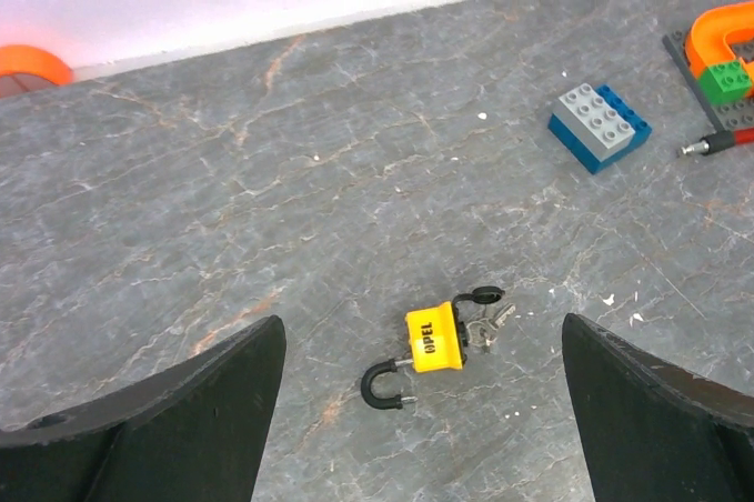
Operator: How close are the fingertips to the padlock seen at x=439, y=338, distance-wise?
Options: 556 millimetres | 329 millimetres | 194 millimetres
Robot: 194 millimetres
